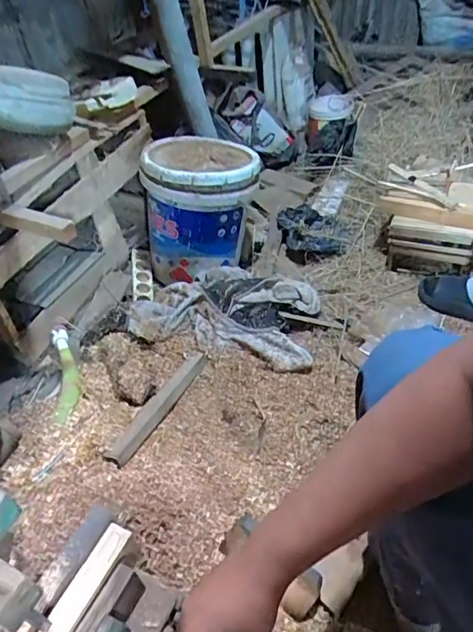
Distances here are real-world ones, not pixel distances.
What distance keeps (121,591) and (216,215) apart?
84.6cm

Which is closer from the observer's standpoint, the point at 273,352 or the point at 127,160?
the point at 273,352

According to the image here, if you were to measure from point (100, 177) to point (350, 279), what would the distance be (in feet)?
2.319

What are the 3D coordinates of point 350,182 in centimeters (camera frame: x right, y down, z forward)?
(38.8, -45.4, 159.8)

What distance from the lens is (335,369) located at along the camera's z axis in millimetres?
1088

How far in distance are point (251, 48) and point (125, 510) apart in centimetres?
164.3

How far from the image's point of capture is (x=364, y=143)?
1718 mm

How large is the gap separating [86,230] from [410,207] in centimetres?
85.1

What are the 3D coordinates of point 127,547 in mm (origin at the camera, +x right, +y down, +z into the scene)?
(-138, 292, 594)

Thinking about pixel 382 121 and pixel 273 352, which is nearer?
pixel 273 352

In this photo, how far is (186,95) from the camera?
4.143ft

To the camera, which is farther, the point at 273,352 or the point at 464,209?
the point at 464,209

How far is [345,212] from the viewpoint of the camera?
153.7cm

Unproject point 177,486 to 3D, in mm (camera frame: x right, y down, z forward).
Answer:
(-104, 297, 822)

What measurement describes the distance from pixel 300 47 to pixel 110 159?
1073mm

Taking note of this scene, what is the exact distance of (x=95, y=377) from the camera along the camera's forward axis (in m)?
1.044

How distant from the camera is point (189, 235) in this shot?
1194mm

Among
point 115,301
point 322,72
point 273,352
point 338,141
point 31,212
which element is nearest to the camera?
point 31,212

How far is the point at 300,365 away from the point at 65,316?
0.612 m

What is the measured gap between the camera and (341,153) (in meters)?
1.683

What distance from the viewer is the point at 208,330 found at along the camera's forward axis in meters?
1.139

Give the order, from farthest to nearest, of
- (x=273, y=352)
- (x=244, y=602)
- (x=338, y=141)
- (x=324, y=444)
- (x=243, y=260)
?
(x=338, y=141)
(x=243, y=260)
(x=273, y=352)
(x=324, y=444)
(x=244, y=602)

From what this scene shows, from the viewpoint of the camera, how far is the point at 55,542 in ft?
2.178
